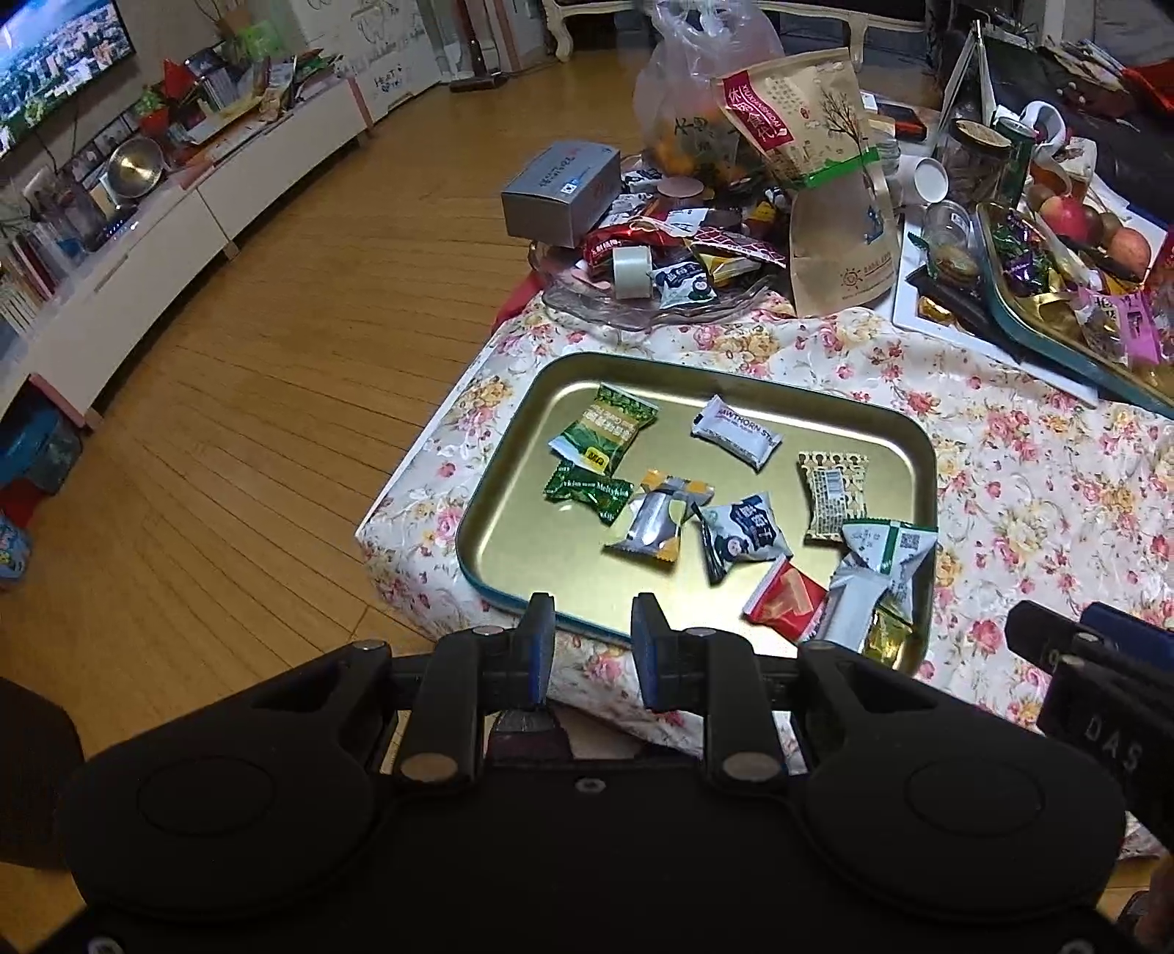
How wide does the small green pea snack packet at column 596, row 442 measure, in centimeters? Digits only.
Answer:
4.3
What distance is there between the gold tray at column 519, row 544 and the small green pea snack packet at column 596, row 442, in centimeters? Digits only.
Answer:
9.2
